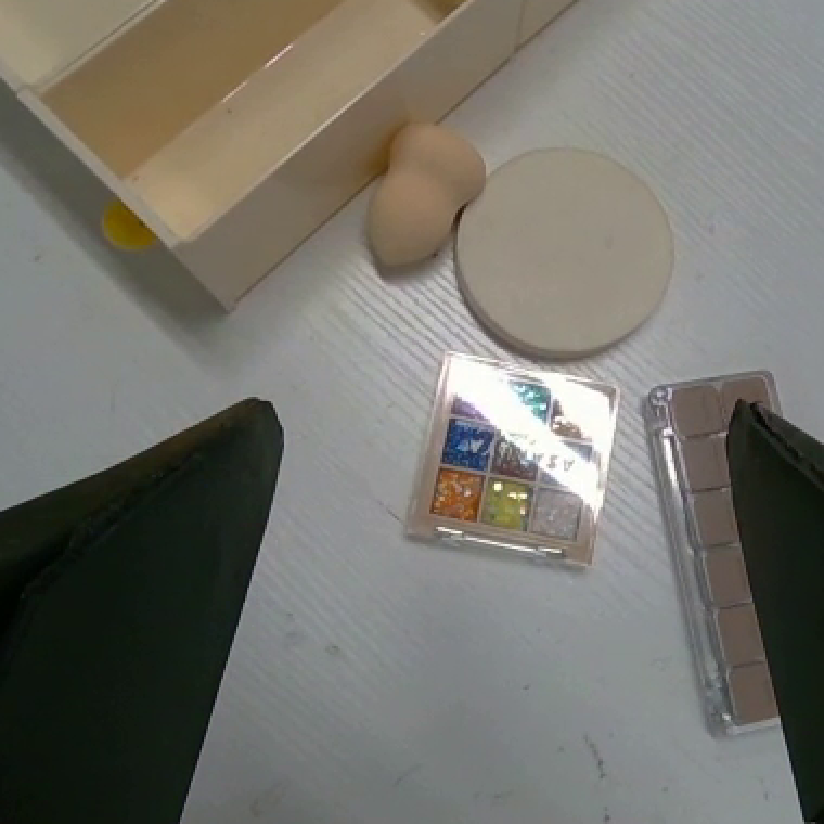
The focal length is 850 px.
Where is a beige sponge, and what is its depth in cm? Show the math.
Pixel: (434, 174)
Edge pixels: (403, 265), (449, 131)
Size in the image = √((449 − 403)² + (265 − 131)²) = 142 px
Physical size ≈ 5.4 cm
Distance = focal length × physical size ÷ size in the image = 850 × 5.4 ÷ 142 = 32.3 cm
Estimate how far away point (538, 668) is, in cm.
31.3
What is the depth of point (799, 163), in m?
0.380
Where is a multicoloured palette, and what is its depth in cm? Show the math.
Pixel: (521, 439)
Edge pixels: (429, 444), (606, 476)
Size in the image = √((606 − 429)² + (476 − 444)²) = 180 px
Physical size ≈ 6.9 cm
Distance = focal length × physical size ÷ size in the image = 850 × 6.9 ÷ 180 = 32.6 cm
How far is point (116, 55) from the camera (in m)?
0.288
